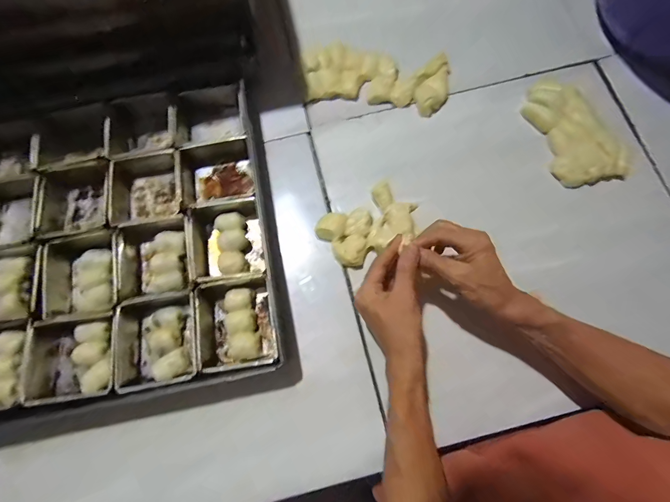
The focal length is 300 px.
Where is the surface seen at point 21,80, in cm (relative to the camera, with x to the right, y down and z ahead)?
(-42.5, -23.1, 41.2)

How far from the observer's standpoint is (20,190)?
0.510 meters

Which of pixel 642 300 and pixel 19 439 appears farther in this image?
pixel 642 300

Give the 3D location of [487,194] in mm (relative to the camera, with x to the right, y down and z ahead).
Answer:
(294, -108, 585)

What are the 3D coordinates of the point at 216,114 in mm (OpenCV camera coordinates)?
(-200, -231, 515)

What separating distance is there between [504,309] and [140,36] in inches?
23.35

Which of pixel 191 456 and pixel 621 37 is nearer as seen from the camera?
pixel 191 456

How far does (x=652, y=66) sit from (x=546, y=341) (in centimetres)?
55.1

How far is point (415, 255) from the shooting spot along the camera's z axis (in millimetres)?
335

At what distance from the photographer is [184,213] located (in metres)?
0.418

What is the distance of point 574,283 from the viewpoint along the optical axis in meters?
0.529

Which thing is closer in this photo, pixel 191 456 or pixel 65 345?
pixel 191 456

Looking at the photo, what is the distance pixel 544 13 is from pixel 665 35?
0.593 ft

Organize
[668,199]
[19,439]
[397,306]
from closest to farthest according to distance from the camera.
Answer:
[397,306], [19,439], [668,199]

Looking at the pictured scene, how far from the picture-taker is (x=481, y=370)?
40.0 cm

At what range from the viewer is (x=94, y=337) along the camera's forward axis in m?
0.397

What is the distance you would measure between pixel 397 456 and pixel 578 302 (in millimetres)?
452

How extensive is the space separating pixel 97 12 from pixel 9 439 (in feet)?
1.801

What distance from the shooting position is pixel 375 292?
33.3cm

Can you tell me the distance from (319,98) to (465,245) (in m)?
0.356

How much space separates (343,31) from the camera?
2.026ft

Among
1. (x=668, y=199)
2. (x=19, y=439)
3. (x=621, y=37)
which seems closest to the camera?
(x=19, y=439)

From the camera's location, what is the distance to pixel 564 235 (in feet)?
1.684
